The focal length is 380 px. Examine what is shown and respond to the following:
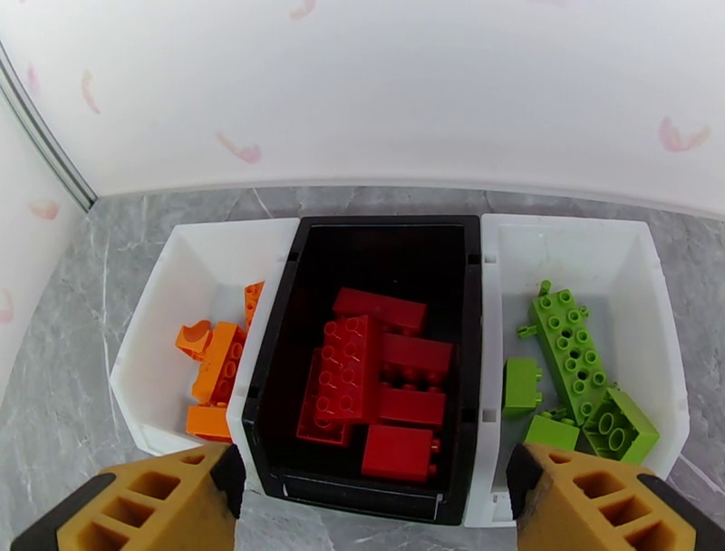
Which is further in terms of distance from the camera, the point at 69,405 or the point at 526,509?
the point at 69,405

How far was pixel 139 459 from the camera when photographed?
0.840 feet

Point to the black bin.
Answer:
[381,223]

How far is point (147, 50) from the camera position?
0.303 metres

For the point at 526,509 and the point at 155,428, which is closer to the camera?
the point at 526,509

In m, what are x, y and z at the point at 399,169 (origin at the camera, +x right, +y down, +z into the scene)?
(0.029, -0.115, 0.392)

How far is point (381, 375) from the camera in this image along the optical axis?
231mm

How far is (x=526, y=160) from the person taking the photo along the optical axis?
0.339m

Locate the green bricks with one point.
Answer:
(568, 340)

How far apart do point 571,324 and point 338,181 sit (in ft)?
0.940

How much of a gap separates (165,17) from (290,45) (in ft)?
0.491

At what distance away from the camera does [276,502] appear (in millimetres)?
224

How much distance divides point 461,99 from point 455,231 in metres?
0.153

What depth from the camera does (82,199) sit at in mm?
542

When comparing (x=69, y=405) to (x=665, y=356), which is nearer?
(x=665, y=356)

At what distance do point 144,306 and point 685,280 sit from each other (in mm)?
453

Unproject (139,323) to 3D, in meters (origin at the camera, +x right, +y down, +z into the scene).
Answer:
(-0.172, 0.033, 0.239)

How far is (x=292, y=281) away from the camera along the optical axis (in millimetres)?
228

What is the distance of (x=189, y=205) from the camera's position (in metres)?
0.432
